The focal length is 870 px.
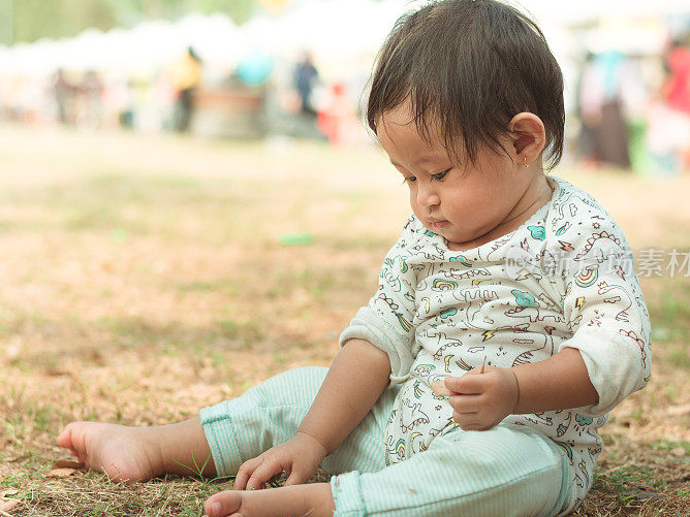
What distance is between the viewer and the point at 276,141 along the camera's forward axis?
634 inches

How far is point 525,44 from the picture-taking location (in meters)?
1.69

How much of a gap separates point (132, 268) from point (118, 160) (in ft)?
25.4

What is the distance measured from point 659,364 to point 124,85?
2276 centimetres

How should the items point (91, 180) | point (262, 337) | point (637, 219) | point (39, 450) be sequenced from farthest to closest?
point (91, 180), point (637, 219), point (262, 337), point (39, 450)

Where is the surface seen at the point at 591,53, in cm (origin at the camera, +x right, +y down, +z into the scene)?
(333, -278, 1188)

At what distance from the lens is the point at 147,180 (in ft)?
29.7

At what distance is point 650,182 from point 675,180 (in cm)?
30

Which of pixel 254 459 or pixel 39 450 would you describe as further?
pixel 39 450

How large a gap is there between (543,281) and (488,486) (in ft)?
1.39

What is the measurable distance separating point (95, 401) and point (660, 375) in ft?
6.01

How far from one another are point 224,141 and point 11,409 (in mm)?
14626

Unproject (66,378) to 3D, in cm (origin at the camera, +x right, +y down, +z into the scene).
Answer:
(-88, 38, 274)

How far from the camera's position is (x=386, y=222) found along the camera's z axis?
6285 millimetres

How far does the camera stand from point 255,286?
417cm

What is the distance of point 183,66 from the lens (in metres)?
19.0

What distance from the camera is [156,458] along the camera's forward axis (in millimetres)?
1907

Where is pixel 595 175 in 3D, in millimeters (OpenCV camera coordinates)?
(2818, -930, 9898)

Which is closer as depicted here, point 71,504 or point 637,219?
point 71,504

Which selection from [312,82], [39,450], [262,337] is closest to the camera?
[39,450]

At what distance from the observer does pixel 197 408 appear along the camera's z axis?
248cm

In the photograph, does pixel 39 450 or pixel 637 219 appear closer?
pixel 39 450

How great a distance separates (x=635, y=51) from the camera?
37.2ft
